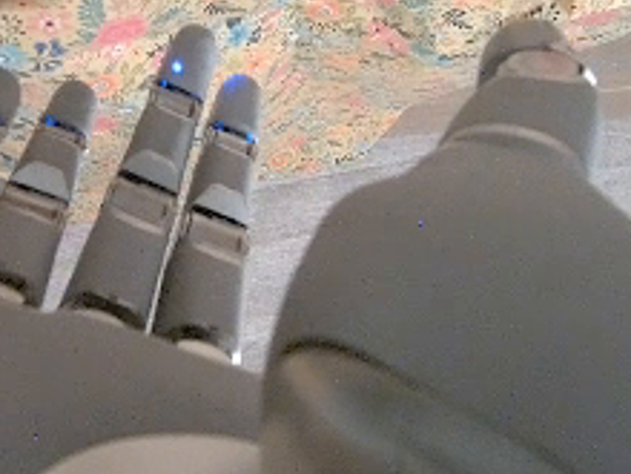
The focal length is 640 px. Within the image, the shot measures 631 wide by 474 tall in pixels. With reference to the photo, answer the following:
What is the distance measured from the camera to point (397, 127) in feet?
2.473

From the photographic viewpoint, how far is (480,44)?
32.7 centimetres

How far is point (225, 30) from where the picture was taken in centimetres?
28.3

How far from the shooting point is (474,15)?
296 millimetres

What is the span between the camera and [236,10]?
0.249m

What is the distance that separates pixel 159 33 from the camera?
9.31 inches

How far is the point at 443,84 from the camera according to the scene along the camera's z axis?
1.509 feet
